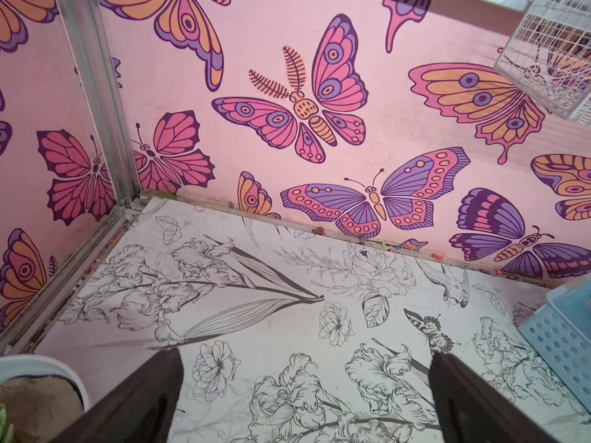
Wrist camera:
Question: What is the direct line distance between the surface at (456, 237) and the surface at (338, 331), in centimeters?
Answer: 32.4

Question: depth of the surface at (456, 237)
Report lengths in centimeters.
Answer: 53.3

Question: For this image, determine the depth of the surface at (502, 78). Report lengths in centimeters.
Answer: 35.8

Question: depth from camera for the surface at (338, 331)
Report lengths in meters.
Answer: 0.399

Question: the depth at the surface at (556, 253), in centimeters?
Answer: 52.5

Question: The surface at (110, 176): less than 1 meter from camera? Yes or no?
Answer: Yes

